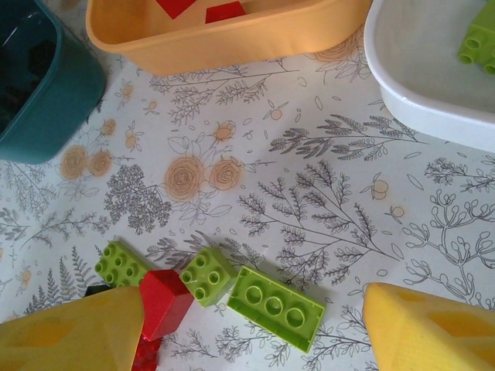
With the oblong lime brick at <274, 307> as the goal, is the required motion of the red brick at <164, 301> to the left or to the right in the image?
right

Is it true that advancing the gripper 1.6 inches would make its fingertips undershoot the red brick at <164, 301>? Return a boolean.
true

